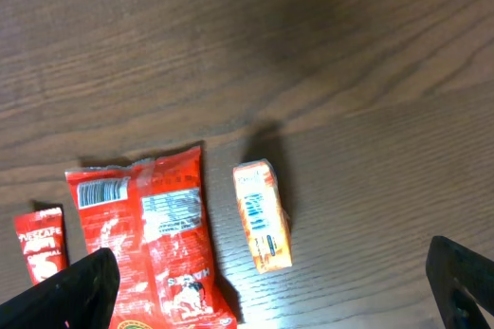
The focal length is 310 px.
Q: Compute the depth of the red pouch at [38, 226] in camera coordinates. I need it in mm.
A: 258 mm
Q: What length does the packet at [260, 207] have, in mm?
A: 76 mm
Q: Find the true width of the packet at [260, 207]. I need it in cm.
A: 2.9 cm
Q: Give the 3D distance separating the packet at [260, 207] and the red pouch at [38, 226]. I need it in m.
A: 0.197 m
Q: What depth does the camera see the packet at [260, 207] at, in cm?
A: 20.7 cm
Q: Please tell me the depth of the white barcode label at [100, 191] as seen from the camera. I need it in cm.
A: 23.5 cm
